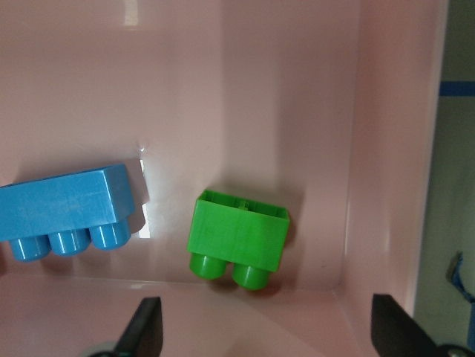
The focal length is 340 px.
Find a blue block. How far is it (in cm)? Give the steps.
Location: (56, 213)
Opposite edges: (58, 176), (73, 254)
Apparent span = sqrt((73 - 58)^2 + (254 - 176)^2) = 79 px
Actual span: about 5.7 cm
Depth = focal length * actual span / apparent span = 340 * 5.7 / 79 = 24.5 cm
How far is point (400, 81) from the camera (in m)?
0.173
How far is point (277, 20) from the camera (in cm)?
23.4
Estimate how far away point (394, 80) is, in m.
0.180
